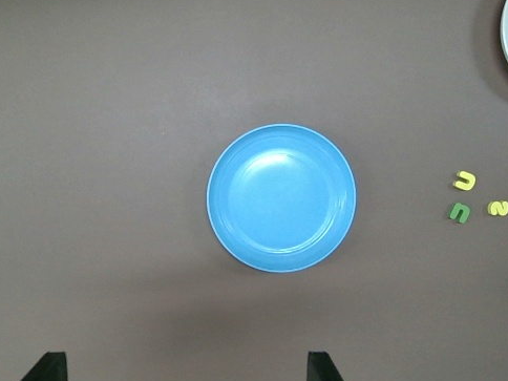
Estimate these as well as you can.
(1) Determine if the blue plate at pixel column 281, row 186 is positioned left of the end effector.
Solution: No
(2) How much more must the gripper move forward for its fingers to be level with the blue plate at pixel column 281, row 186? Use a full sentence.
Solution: Depth-wise, along the approach, the blue plate at pixel column 281, row 186 lies in front of the fingers by 39.7 centimetres.
